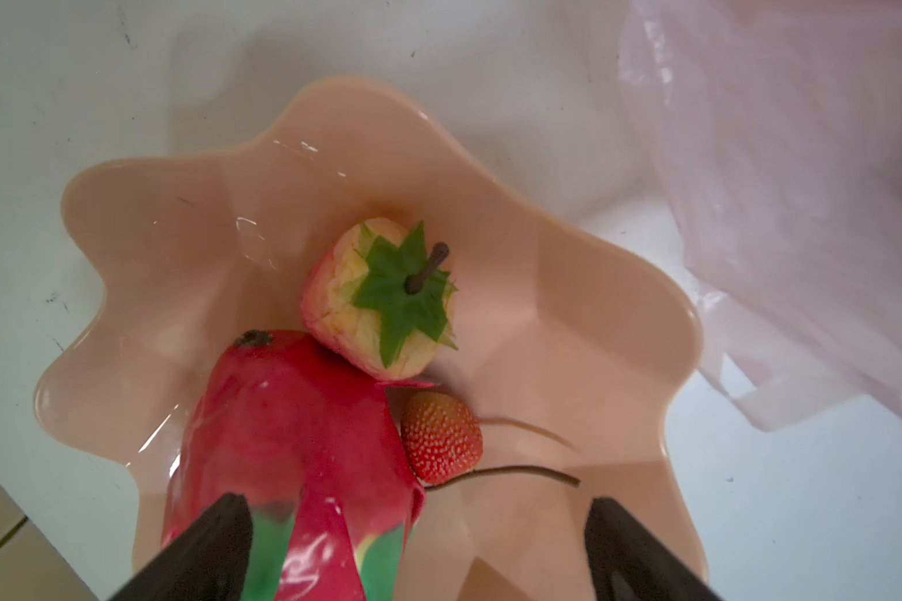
(1) The peach plate at (556, 327): how do the jaws need to move on all three axes to get there? (in cm)
Solution: 5.2 centimetres to the right, 1.3 centimetres up and 6.3 centimetres forward.
(2) I need the approach-axis distance from the fingertips to the green cap at (382, 296). (in cm)
Solution: Roughly 4.3 centimetres.
(3) camera view, up or down, to get the fingers pointed at the green cap at (382, 296)
Solution: Up.
(4) How far away from the fingertips is the red dragon fruit at (297, 435)? (in cm)
Solution: Roughly 4.8 centimetres.
(5) Does the TCP fall short of the strawberry at (440, 437) after 3 centimetres along its heading? (Y/N)
Solution: Y.
